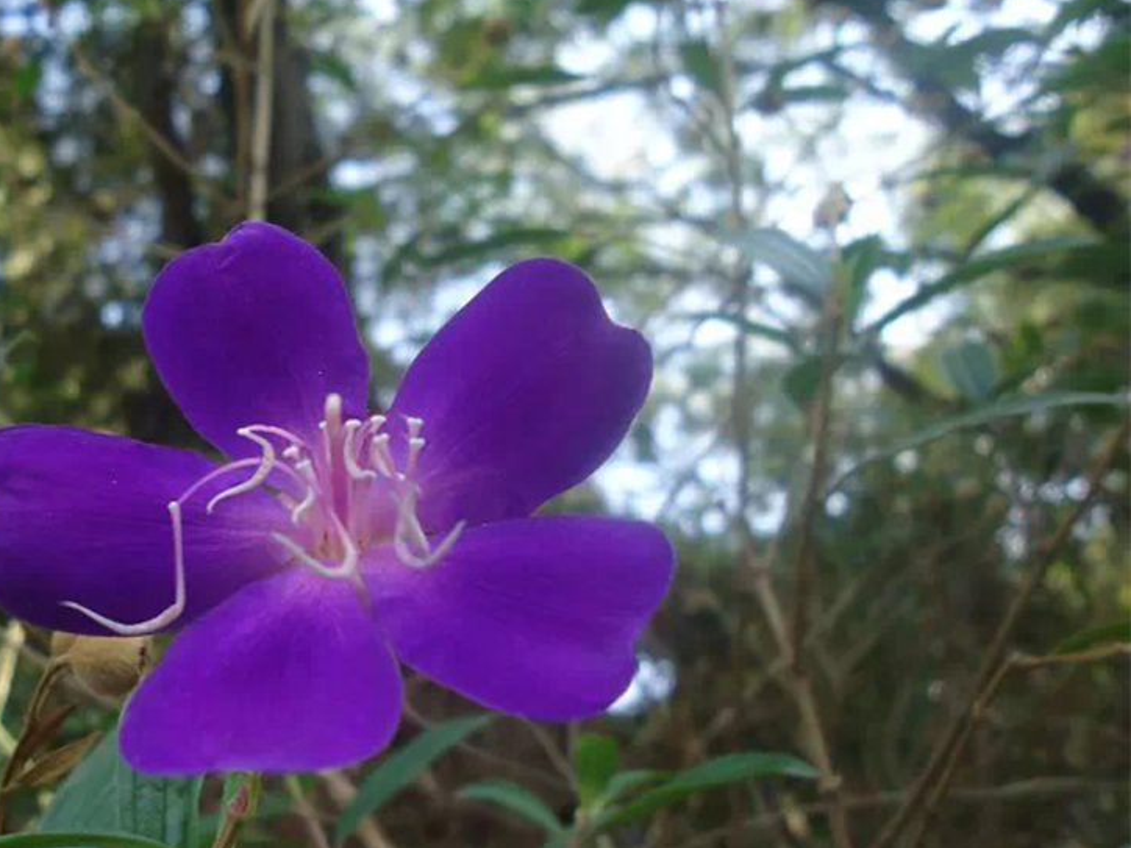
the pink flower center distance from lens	225 mm
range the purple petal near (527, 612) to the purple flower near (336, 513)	30 mm
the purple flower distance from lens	224 mm
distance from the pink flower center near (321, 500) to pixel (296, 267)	27 mm
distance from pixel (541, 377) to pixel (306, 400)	29 mm
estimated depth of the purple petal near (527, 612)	205 mm
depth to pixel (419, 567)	210 mm
